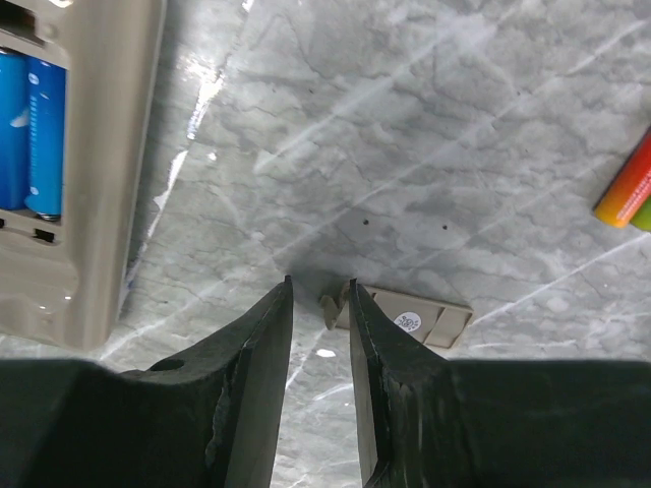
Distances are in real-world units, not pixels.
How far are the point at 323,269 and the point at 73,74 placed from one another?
0.311 feet

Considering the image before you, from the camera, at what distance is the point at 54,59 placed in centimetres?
8.8

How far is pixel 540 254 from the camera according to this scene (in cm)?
14.9

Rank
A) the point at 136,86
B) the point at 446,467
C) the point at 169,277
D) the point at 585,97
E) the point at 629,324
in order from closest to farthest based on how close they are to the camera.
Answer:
the point at 446,467
the point at 136,86
the point at 585,97
the point at 169,277
the point at 629,324

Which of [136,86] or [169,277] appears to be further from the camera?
[169,277]

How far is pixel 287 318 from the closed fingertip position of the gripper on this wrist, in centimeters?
2.0

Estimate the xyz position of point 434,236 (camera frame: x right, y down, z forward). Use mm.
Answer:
(36, -2, 143)

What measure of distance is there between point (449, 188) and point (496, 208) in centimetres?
2.0

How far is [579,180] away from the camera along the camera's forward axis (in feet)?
0.434

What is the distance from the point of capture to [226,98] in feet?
0.376

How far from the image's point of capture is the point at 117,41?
0.291 ft

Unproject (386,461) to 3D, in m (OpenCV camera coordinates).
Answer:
(0.008, 0.032, 0.059)

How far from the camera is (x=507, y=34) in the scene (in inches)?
4.23

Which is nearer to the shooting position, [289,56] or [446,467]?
[446,467]

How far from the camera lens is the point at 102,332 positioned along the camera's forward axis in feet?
0.470

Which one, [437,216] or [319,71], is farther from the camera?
[437,216]

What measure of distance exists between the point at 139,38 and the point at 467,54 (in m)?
0.084

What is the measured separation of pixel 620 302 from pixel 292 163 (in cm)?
14.5

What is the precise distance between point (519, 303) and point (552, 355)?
4.0 centimetres

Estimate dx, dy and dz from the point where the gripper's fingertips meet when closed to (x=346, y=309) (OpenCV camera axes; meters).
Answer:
(0.011, 0.008, 0.010)

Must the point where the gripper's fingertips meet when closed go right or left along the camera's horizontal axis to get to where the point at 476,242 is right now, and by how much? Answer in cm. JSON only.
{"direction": "right", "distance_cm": 5.7}

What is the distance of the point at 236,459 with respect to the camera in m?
0.071

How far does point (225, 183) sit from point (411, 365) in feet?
0.278

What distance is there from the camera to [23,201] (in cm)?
11.0

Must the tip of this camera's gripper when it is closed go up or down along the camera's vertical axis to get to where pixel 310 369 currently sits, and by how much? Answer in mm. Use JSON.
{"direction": "down", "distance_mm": 39}

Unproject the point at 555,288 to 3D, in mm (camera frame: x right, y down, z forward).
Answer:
(89, 18, 158)

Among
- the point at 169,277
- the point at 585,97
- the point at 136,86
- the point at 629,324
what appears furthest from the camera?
the point at 629,324
